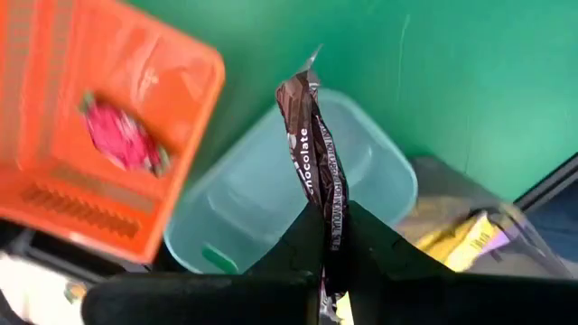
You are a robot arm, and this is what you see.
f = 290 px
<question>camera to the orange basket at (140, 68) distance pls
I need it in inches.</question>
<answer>Approximately 7.8 in.</answer>
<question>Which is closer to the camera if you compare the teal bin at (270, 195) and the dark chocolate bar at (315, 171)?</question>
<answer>The dark chocolate bar.</answer>
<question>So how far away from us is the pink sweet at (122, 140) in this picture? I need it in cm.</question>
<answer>Approximately 20.3 cm.</answer>
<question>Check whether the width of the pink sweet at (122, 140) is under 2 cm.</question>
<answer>No.</answer>
